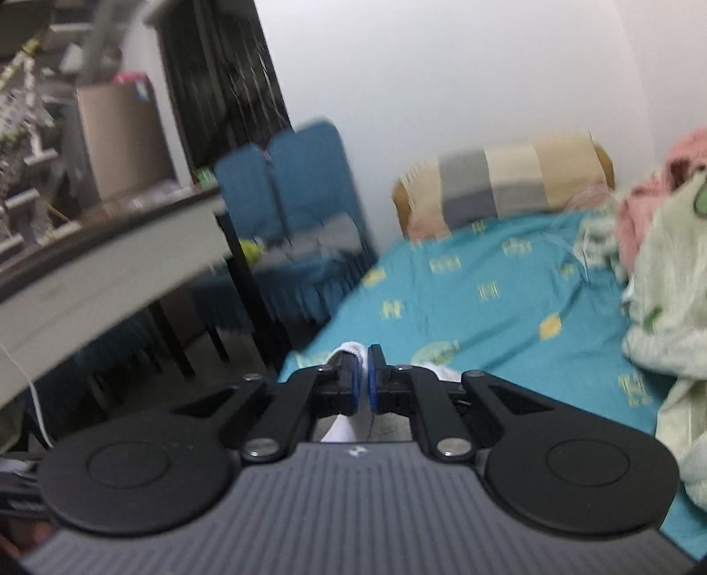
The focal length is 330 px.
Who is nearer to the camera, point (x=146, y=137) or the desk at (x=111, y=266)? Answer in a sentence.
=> Of point (x=146, y=137) and the desk at (x=111, y=266), nearest the camera position is the desk at (x=111, y=266).
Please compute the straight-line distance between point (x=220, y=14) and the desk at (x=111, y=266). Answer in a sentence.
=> The straight-line distance between point (x=220, y=14) and the desk at (x=111, y=266) is 1.83 m.
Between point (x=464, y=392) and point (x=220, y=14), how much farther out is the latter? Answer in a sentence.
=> The additional distance from the camera to point (x=220, y=14), beyond point (x=464, y=392), is 1.33 m.
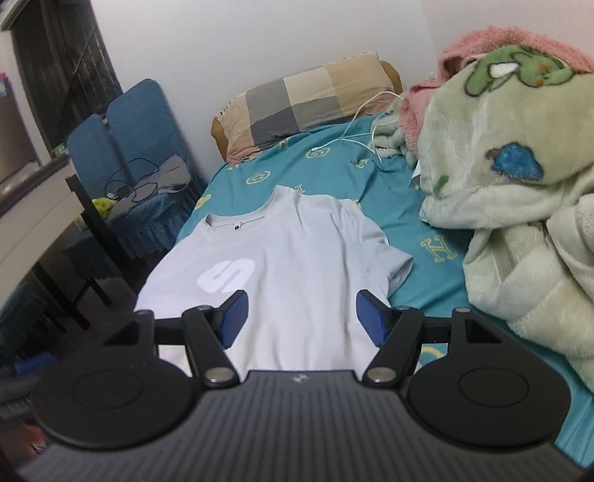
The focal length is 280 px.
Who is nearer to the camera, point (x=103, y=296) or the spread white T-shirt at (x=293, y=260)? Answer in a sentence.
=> Of point (x=103, y=296) and the spread white T-shirt at (x=293, y=260), nearest the camera position is the spread white T-shirt at (x=293, y=260).
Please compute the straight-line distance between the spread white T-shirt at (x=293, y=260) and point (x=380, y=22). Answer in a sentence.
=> The straight-line distance between the spread white T-shirt at (x=293, y=260) and point (x=380, y=22) is 1.19 m.
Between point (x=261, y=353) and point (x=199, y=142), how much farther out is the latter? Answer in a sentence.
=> The additional distance from the camera to point (x=199, y=142), beyond point (x=261, y=353), is 1.02 m.
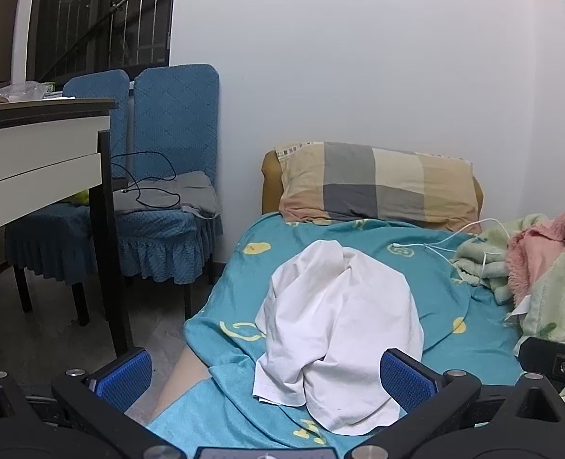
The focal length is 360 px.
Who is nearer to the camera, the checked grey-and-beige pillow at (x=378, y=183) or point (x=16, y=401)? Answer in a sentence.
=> Of the checked grey-and-beige pillow at (x=378, y=183) and point (x=16, y=401), nearest the camera position is point (x=16, y=401).
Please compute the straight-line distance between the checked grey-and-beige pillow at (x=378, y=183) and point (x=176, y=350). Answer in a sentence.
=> The straight-line distance between the checked grey-and-beige pillow at (x=378, y=183) and point (x=176, y=350) is 0.86 m.
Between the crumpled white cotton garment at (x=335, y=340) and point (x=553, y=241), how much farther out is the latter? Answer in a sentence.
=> The additional distance from the camera to point (x=553, y=241), beyond the crumpled white cotton garment at (x=335, y=340), is 0.18 m.
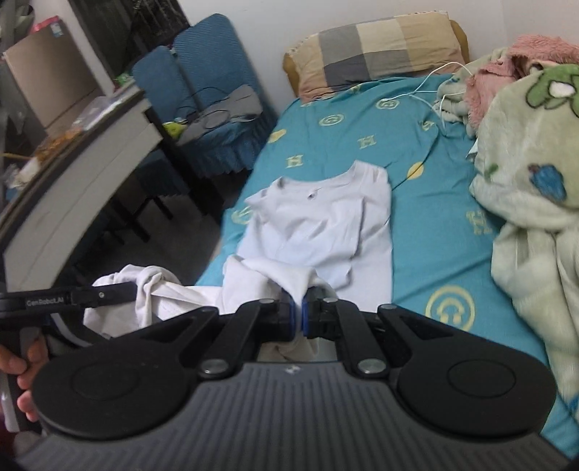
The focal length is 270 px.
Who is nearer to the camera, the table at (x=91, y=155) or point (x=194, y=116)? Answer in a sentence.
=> Of the table at (x=91, y=155) and point (x=194, y=116), nearest the camera position is the table at (x=91, y=155).
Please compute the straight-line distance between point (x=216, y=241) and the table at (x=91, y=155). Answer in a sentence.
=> The straight-line distance between point (x=216, y=241) and the table at (x=91, y=155) is 0.78 m.
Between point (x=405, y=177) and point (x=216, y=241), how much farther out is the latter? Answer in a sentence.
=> The additional distance from the camera to point (x=216, y=241), beyond point (x=405, y=177), is 0.77 m.
